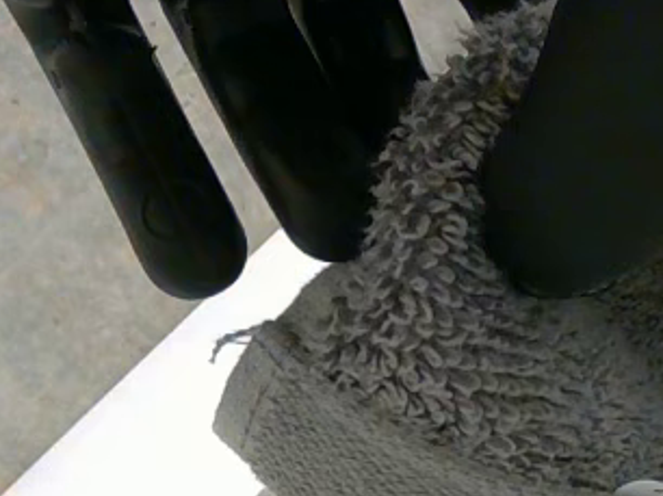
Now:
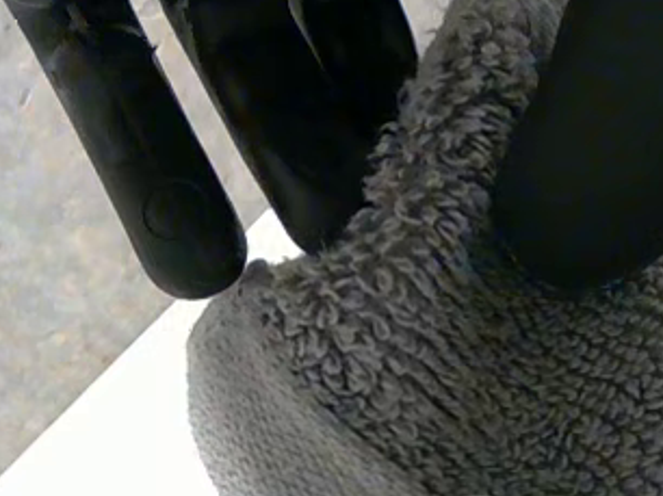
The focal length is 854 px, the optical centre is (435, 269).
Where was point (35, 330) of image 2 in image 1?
[89, 325]
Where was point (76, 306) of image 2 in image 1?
[122, 307]
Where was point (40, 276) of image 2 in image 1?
[93, 282]
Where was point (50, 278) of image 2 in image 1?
[102, 284]
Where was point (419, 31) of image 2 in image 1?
hidden
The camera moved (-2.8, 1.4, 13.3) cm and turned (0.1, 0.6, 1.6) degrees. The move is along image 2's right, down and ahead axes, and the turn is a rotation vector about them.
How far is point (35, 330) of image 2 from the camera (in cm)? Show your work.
In image 1: (89, 325)
Lens distortion: small
Without the rotation = (89, 325) rotated by (-0.1, -0.6, -1.6) degrees = (80, 337)
Disparity in x = 80 − 35 = 45 px
Pixels from centre = 80 − 435 = -355 px
Depth = (focal length × move right − pixels from centre × move ahead) / disparity = (854 × (-2.8) − (-355) × 13.3) / 45 = (-2391.2 − (-4721.5)) / 45 = 2330.3 / 45 = 51.8 cm
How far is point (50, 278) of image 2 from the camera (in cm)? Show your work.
In image 1: (102, 284)
Lens distortion: small
Without the rotation = (102, 284) rotated by (-0.1, -0.6, -1.6) degrees = (92, 295)
Disparity in x = 92 − 50 = 42 px
Pixels from centre = 92 − 435 = -343 px
Depth = (focal length × move right − pixels from centre × move ahead) / disparity = (854 × (-2.8) − (-343) × 13.3) / 42 = (-2391.2 − (-4561.9)) / 42 = 2170.7 / 42 = 51.7 cm
